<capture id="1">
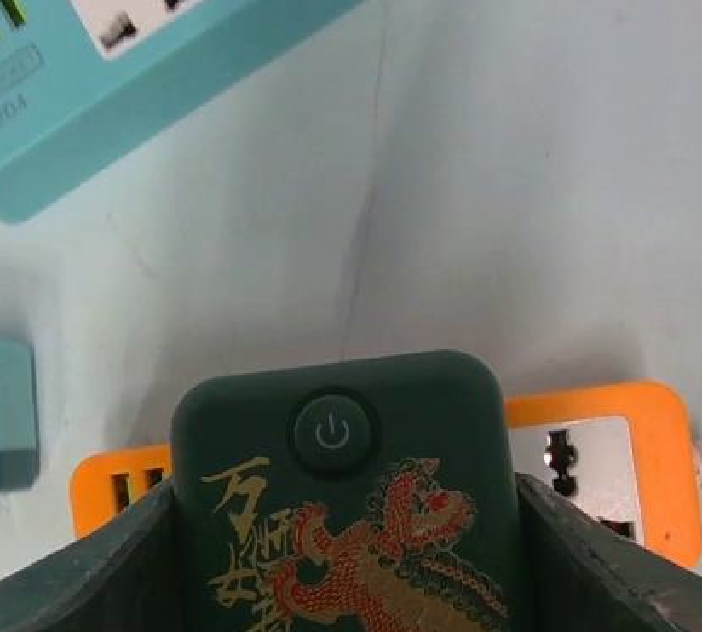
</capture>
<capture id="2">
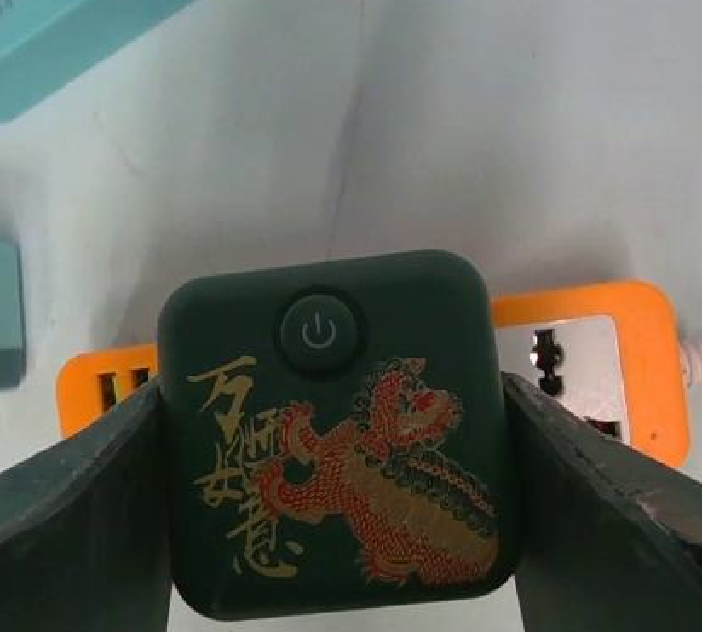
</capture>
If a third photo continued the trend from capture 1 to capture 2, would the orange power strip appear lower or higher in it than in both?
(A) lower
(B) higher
(B) higher
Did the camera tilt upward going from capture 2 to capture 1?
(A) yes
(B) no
(A) yes
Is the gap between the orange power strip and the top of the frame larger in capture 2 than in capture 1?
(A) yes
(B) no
(B) no
